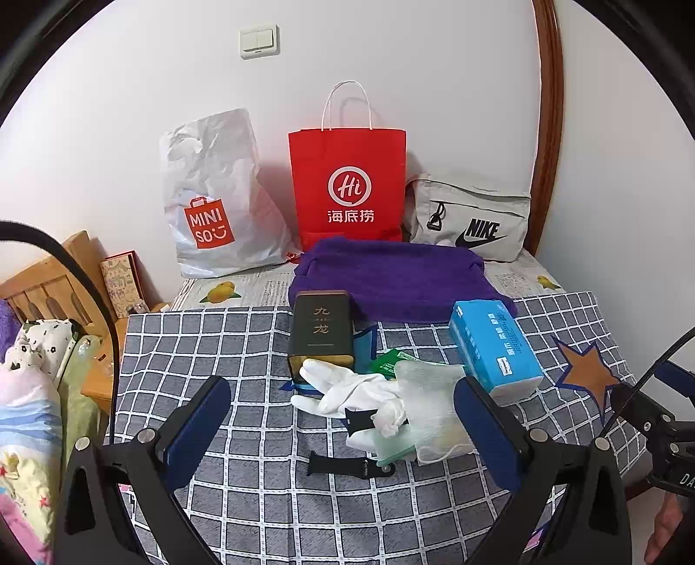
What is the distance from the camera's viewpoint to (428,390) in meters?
0.24

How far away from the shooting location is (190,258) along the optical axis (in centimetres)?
49.6

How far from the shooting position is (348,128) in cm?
42.6

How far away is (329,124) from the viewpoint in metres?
0.53

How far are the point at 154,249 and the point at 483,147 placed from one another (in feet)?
3.30

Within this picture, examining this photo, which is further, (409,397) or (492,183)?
(492,183)

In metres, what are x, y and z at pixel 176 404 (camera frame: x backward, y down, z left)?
(-0.298, 0.142, 0.231)

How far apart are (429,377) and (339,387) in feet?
0.34

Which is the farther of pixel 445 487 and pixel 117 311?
pixel 117 311

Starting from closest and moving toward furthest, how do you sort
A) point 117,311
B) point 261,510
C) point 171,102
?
1. point 261,510
2. point 171,102
3. point 117,311

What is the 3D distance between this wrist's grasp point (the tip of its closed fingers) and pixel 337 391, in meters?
0.17

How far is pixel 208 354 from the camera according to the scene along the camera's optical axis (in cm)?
37.1

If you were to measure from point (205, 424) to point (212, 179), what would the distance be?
44.0 cm

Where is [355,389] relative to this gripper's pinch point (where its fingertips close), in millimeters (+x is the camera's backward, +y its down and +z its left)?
(-153, 61, -14)

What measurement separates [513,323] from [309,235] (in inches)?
17.38

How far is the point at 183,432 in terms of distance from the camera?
66 millimetres

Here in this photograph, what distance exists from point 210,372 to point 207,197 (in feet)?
0.97

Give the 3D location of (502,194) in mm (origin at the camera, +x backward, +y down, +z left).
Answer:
(-524, -260, -386)

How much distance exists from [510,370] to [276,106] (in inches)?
26.71

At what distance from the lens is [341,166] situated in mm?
473

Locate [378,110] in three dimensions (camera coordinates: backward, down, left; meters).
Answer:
(-0.513, -0.457, -0.084)

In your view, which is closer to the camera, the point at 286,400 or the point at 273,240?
the point at 286,400

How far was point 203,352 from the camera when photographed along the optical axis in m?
0.37

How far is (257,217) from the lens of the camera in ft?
1.52

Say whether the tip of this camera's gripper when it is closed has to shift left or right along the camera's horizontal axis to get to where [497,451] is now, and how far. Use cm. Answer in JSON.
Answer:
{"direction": "right", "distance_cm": 5.1}

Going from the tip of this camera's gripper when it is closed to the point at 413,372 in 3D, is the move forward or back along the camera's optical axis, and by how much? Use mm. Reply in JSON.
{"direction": "forward", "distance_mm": 123}

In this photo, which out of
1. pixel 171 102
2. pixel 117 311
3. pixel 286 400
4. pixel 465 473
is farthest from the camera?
pixel 117 311
